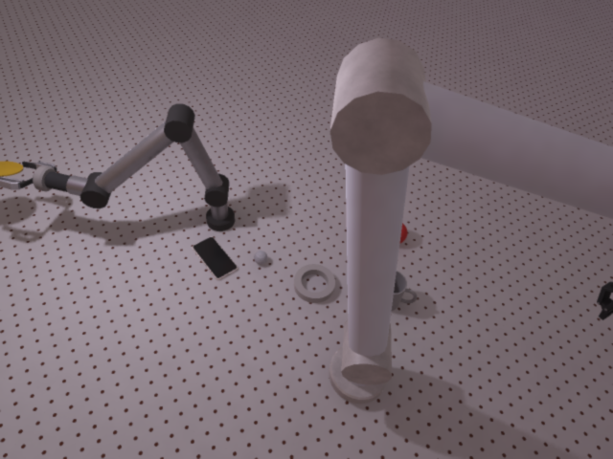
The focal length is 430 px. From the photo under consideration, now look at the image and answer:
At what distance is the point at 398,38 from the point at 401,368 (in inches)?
71.79

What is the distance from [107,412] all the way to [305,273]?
1.910 feet

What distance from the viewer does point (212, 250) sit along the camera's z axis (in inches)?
49.71

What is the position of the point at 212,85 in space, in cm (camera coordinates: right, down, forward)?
(-40.6, -62.0, 185.4)

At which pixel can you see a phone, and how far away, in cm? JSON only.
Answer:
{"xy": [215, 258], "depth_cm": 124.3}

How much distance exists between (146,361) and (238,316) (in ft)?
0.80

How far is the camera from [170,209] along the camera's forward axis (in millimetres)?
1367

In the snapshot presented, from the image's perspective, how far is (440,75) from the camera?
2045 mm

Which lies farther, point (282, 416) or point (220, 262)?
point (220, 262)

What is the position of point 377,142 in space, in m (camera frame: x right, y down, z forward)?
(0.076, -0.094, 0.462)

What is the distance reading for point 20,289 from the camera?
1145mm

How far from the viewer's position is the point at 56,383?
0.99 metres

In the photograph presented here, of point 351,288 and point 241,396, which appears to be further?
point 241,396

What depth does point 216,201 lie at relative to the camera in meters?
1.23

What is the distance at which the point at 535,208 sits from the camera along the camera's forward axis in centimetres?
148.1

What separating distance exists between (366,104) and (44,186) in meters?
1.02

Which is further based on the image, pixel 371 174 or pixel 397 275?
pixel 397 275

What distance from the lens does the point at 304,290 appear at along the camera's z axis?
1174 mm
